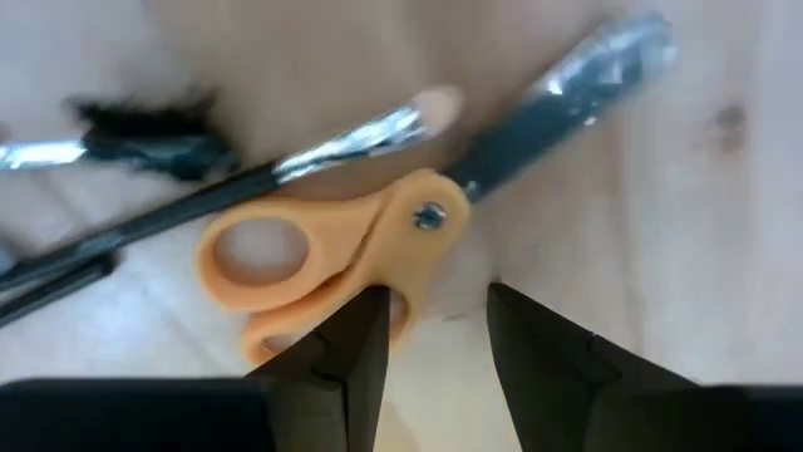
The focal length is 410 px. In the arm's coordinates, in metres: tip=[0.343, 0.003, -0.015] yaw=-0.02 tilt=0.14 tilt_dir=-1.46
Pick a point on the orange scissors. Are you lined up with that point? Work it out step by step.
Orange scissors: at (380, 236)
Where the gripper would land: (441, 298)
Gap right in the picture ≈ -0.016 m
Gap up in the picture ≈ 0.024 m
Picture right, in the arm's axes = (cos(yaw), sin(yaw)) = (cos(-0.02), sin(-0.02)) = (1.000, -0.020)
Picture up, in the arm's axes = (-sin(yaw), cos(yaw)) = (0.020, 1.000)
Move = gap right × picture right + gap up × picture up = -0.016 × (1.000, -0.020) + 0.024 × (0.020, 1.000) = (-0.016, 0.024) m
Goal = tip + move = (0.343, 0.003) + (-0.016, 0.024) = (0.327, 0.027) m
Length of the move = √((-0.016)² + 0.024²) = 0.029 m
Lined up (within 0.02 m)? 0.029 ≥ 0.02, so no
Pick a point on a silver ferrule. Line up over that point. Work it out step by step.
Silver ferrule: at (392, 132)
Where the gripper would land: (441, 298)
Gap right in the picture ≈ -0.013 m
Gap up in the picture ≈ 0.047 m
Picture right, in the arm's axes = (cos(yaw), sin(yaw)) = (cos(-0.02), sin(-0.02)) = (1.000, -0.020)
Picture up, in the arm's axes = (-sin(yaw), cos(yaw)) = (0.020, 1.000)
Move = gap right × picture right + gap up × picture up = -0.013 × (1.000, -0.020) + 0.047 × (0.020, 1.000) = (-0.012, 0.047) m
Goal = tip + move = (0.343, 0.003) + (-0.012, 0.047) = (0.331, 0.050) m
Length of the move = √((-0.012)² + 0.047²) = 0.049 m
Already lined up (within 0.02 m)? 0.049 ≥ 0.02, so no
